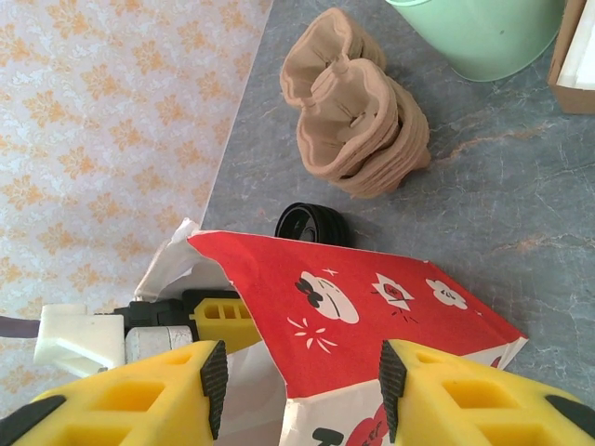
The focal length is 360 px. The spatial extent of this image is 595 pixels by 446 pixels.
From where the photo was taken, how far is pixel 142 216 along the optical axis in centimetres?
72.6

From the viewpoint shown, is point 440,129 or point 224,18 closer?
point 440,129

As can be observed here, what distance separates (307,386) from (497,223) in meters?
0.272

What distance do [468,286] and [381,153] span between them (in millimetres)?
148

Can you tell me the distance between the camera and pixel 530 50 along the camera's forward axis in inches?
12.47

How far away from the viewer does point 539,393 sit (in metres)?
0.063

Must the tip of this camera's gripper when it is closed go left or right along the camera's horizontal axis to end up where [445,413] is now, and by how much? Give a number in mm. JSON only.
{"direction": "right", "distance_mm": 23}

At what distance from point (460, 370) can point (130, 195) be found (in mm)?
728

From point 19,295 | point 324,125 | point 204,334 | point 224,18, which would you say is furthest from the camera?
point 224,18

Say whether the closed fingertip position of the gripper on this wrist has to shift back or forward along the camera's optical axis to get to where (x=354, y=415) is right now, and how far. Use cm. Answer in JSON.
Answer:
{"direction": "forward", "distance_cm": 4.6}

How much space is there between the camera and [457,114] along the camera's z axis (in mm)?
371

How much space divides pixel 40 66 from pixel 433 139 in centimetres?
58.8

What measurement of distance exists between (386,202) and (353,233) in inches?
2.22

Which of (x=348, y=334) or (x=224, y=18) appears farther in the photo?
(x=224, y=18)

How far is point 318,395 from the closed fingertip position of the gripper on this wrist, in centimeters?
4.1

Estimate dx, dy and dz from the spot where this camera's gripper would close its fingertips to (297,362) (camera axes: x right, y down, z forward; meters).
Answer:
(-0.002, 0.018, 0.041)

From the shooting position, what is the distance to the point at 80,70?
1.923ft

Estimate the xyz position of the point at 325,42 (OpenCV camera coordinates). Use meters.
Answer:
(0.029, -0.210, 0.427)

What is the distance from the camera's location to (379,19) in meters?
0.471

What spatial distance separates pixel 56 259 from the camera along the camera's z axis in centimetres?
65.2

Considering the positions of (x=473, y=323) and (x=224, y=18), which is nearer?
(x=473, y=323)

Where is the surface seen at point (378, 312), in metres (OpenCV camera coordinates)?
(0.044, 0.052, 0.205)

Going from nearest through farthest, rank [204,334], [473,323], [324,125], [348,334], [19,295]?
[348,334] → [204,334] → [473,323] → [324,125] → [19,295]

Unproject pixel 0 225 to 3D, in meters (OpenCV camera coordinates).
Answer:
(-0.489, 0.009, 0.585)

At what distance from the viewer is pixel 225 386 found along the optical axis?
0.308ft

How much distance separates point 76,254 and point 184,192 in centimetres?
23.0

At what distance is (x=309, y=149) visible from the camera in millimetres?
360
